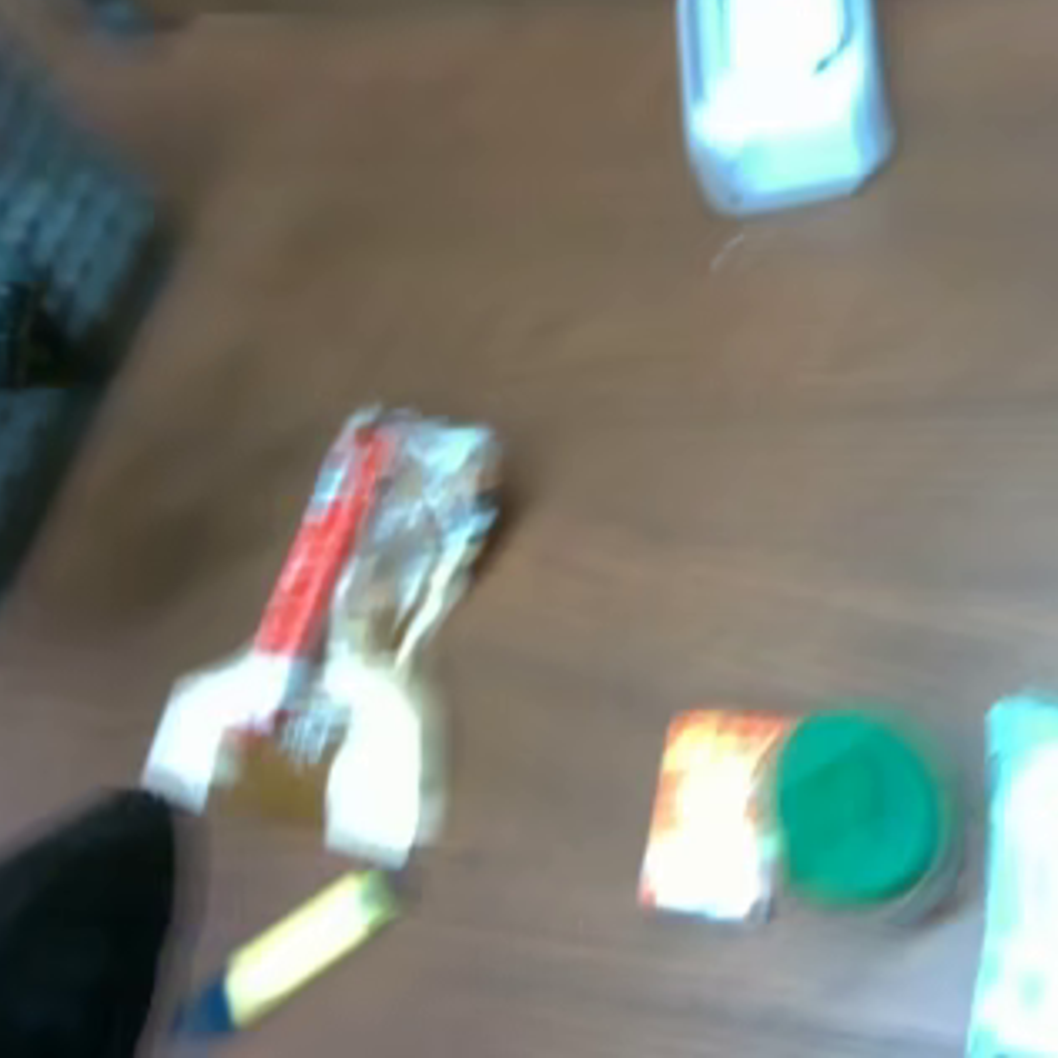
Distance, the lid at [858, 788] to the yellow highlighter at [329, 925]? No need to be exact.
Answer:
Roughly 28 cm
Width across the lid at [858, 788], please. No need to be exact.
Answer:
Roughly 6 cm
